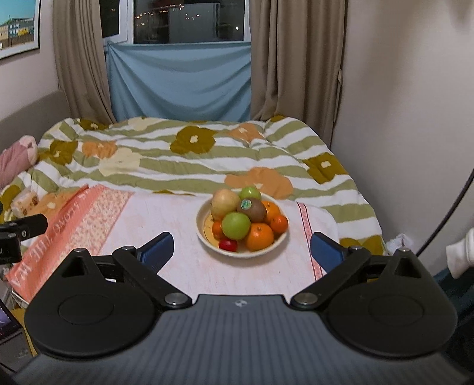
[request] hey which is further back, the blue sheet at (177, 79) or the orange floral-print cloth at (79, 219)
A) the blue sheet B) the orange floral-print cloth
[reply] A
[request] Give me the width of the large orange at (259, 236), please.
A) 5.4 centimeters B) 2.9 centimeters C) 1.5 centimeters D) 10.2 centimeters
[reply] A
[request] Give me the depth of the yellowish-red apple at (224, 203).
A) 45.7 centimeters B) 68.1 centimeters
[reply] A
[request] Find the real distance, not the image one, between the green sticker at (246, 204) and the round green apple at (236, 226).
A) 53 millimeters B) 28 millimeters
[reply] A
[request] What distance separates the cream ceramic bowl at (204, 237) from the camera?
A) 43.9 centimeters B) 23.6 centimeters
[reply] A
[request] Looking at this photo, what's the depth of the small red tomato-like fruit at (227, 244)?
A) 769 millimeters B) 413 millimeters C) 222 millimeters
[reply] B
